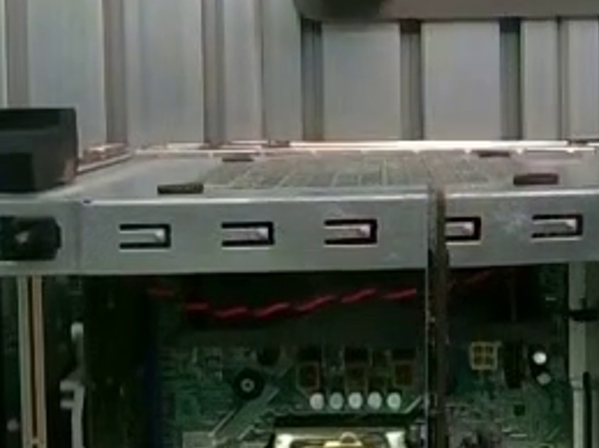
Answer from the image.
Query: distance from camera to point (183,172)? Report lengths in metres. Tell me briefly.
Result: The distance from the camera to point (183,172) is 0.263m.
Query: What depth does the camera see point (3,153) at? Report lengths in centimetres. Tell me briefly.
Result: Point (3,153) is at a depth of 22.4cm.
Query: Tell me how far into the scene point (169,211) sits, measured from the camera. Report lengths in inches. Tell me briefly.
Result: The camera sees point (169,211) at a depth of 7.9in.
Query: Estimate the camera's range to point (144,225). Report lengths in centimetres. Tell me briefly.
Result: In this image, the depth of point (144,225) is roughly 20.0cm.
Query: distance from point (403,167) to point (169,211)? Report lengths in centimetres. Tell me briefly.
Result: The segment joining point (403,167) and point (169,211) has a length of 9.1cm.
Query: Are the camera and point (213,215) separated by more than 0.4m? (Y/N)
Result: N
